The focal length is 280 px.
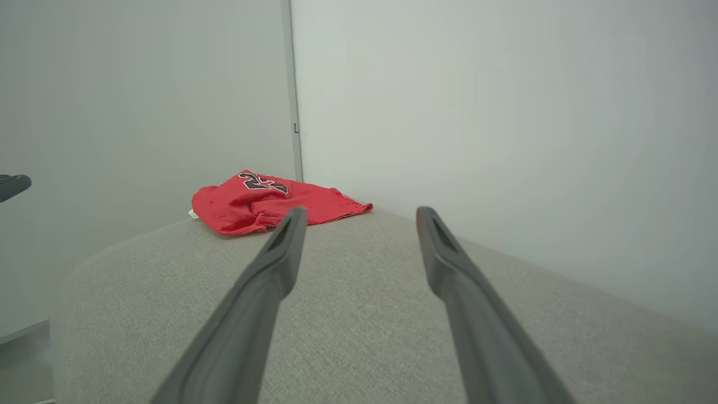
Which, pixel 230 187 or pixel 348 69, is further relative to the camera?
pixel 348 69

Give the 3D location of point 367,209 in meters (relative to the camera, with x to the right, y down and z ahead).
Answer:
(0.021, 0.021, 0.563)

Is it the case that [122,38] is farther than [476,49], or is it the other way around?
[122,38]

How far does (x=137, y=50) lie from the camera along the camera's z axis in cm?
63.5

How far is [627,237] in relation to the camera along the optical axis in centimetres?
45.3

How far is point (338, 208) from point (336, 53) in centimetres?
51.8

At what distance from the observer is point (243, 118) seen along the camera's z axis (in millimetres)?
857

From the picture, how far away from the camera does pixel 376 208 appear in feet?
1.985

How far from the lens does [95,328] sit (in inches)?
11.40

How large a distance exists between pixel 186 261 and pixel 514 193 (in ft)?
1.992

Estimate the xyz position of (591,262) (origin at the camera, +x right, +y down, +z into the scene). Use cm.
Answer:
(43.9, 12.1, 49.6)

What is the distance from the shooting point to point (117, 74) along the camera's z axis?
2.035ft

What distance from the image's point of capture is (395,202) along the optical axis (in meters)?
0.782

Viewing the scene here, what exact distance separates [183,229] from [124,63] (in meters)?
0.467

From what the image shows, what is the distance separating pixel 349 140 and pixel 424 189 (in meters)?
0.296

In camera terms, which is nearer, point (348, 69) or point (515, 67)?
point (515, 67)

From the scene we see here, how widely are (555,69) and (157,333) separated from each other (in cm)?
70.0

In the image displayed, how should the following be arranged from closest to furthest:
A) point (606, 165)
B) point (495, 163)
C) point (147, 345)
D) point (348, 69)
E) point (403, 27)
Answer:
1. point (147, 345)
2. point (606, 165)
3. point (495, 163)
4. point (403, 27)
5. point (348, 69)

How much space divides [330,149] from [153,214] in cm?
54.9

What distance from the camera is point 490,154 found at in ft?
1.896

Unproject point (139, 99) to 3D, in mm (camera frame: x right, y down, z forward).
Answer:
(-543, -247, 662)

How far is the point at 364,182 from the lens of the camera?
85.0 cm

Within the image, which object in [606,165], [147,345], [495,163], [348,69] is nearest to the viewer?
[147,345]
